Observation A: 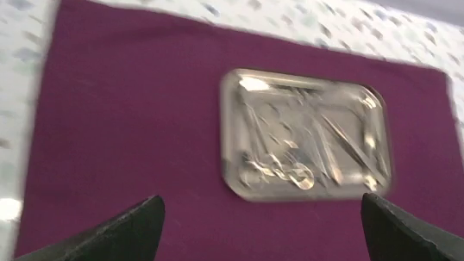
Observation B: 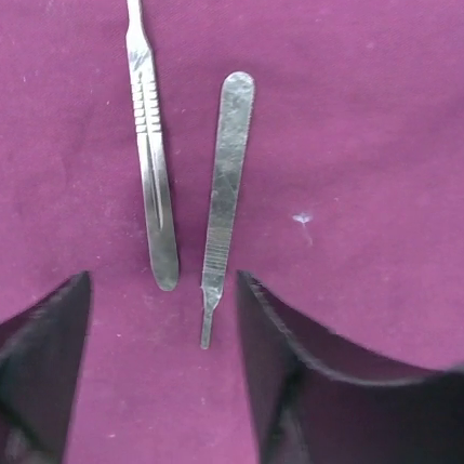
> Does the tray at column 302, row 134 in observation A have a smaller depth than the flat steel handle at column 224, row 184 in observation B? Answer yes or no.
No
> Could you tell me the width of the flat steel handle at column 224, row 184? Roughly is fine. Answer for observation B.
11 millimeters
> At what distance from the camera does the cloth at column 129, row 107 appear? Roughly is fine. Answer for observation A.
363 millimeters
